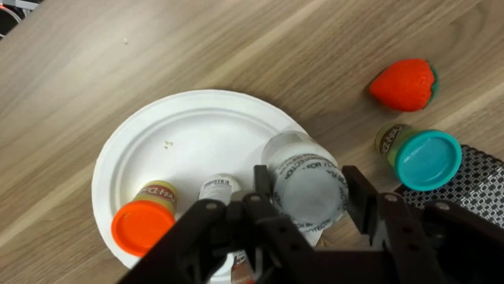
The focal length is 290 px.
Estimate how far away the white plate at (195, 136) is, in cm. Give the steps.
Real span ≈ 18.6 cm
Opposite edges: (94, 215), (267, 103)
Apparent span = √((267 − 94)² + (215 − 103)²) = 206 px
Distance from the camera = focal length × real span / apparent span = 290 × 18.6 / 206 = 26.2 cm
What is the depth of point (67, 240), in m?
0.30
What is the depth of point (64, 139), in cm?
26.3
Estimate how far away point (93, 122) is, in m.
0.26
